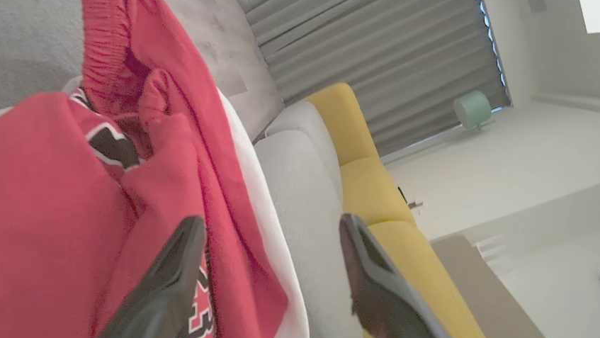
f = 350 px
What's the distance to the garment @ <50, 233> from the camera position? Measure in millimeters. around 128 mm
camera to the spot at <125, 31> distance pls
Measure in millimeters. around 157 mm
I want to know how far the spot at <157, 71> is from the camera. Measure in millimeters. around 153 mm
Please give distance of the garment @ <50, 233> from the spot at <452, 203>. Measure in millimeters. around 2373 mm
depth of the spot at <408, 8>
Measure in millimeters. around 3340 mm
